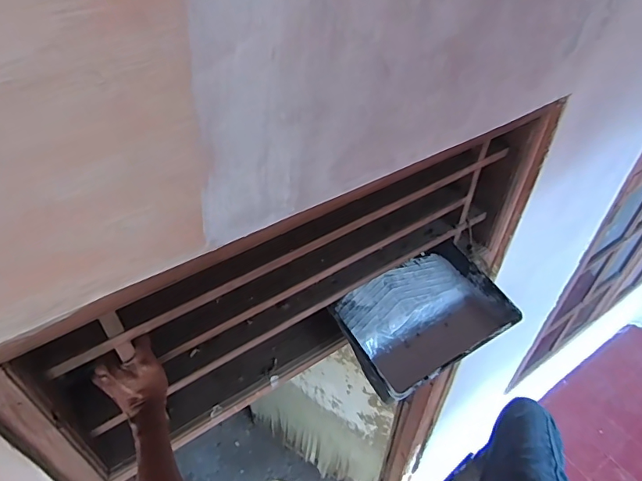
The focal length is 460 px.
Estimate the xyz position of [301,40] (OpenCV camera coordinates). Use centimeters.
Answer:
(-1.5, -15.6, 36.1)

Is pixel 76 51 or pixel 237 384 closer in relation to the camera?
pixel 76 51

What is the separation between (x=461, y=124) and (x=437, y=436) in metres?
1.853

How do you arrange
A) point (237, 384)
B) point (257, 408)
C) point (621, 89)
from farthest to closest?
1. point (257, 408)
2. point (621, 89)
3. point (237, 384)

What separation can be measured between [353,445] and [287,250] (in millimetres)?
1633

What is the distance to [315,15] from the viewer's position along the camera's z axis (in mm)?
356

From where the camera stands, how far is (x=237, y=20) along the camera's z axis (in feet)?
1.056

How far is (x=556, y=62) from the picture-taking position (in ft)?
1.992

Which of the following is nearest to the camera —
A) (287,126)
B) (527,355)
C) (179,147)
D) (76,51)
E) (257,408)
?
(76,51)

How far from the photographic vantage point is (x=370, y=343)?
2.486 feet

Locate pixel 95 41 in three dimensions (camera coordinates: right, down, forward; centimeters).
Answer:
(-13.6, -12.0, 27.9)

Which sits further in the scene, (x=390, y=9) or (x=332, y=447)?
(x=332, y=447)

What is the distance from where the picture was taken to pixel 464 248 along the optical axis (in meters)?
0.862

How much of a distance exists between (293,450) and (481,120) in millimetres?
2216

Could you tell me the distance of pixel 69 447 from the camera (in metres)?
0.521

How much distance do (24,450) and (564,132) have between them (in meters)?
1.279

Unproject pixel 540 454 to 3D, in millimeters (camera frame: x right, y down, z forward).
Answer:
(339, 330, 715)

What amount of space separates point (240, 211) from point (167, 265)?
82 mm

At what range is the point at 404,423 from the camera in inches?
64.33

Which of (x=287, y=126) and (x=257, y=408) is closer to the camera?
(x=287, y=126)

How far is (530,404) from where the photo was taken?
83.6 cm

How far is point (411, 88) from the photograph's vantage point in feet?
1.540

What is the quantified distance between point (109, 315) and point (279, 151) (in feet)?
0.810
